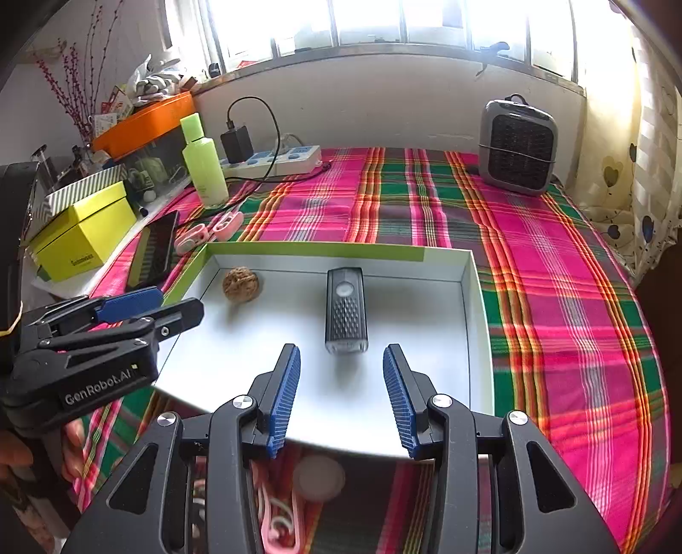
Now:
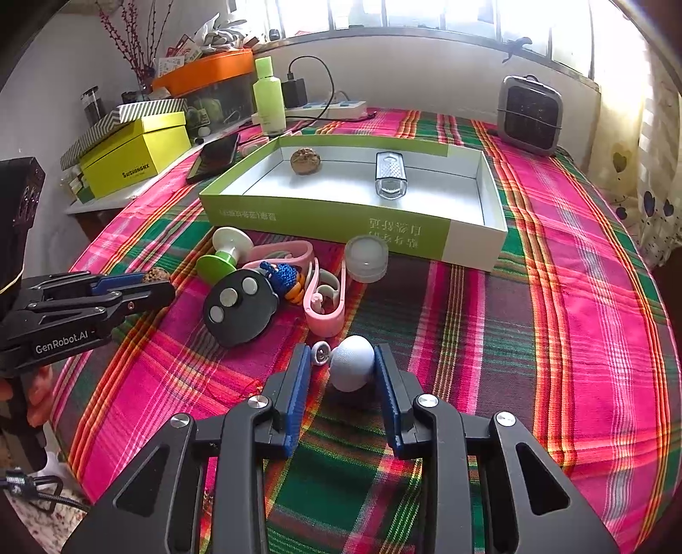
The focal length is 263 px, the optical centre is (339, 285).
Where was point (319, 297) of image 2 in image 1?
[275, 535]
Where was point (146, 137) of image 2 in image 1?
[82, 225]
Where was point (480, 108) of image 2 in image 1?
[453, 132]
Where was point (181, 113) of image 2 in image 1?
[120, 184]
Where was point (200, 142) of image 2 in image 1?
[144, 214]
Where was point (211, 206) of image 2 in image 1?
hidden
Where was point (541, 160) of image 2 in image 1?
[533, 205]
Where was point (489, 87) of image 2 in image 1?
[462, 106]
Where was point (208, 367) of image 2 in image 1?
out of view
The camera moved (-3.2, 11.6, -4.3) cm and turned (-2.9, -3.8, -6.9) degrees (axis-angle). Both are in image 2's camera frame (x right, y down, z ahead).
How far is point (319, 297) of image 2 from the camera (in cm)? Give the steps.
Same point in image 1: (275, 535)
Lens distortion: too large to triangulate
Depth: about 13.9 cm
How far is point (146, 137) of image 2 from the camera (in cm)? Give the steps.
Same point in image 1: (82, 225)
Lens distortion: too large to triangulate
Depth: about 33.3 cm
